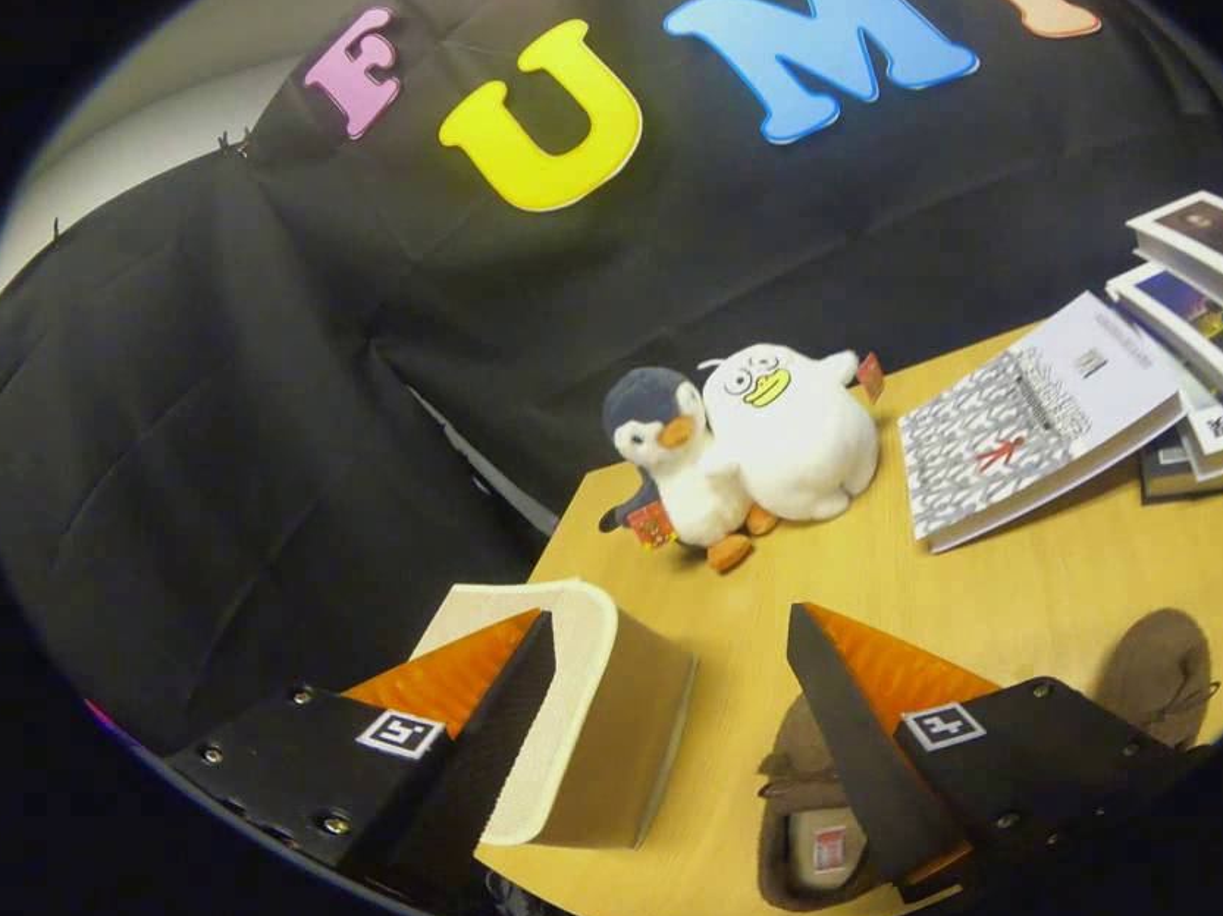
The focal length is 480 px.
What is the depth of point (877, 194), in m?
0.506
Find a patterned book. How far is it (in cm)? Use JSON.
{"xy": [1072, 400], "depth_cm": 25.9}
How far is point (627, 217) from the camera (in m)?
0.638
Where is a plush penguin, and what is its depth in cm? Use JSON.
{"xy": [797, 439], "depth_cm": 40.2}
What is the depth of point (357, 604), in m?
0.780
